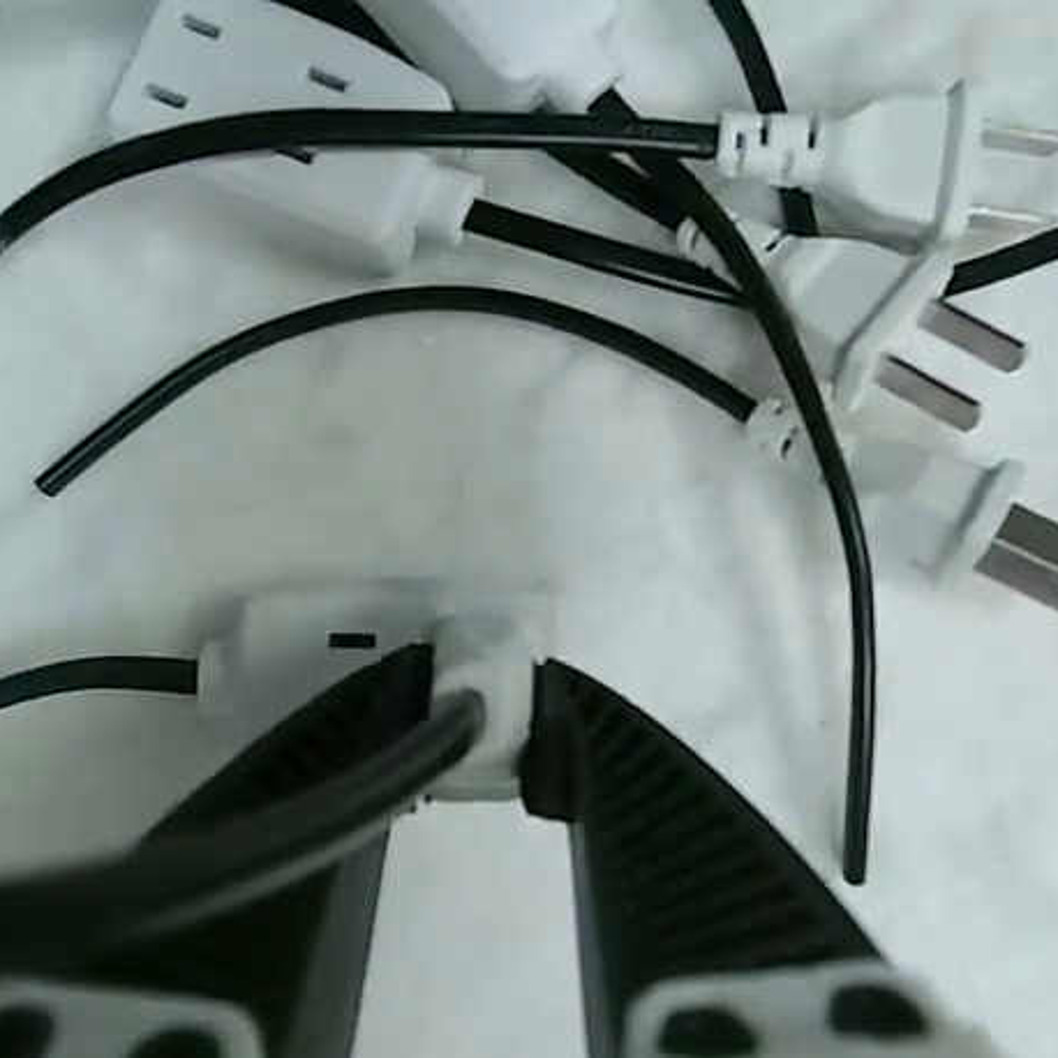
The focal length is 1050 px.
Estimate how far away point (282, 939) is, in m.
0.087
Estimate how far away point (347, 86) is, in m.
0.158
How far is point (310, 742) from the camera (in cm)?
11.6
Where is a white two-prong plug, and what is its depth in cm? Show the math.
Location: (862, 299)
Endpoints: (861, 406), (886, 248)
Size in the image = sqrt((886 - 861)^2 + (406 - 248)^2) = 160 px
True size ≈ 2.5 cm
Depth = focal length * true size / size in the image = 1050 * 2.5 / 160 = 16.4 cm
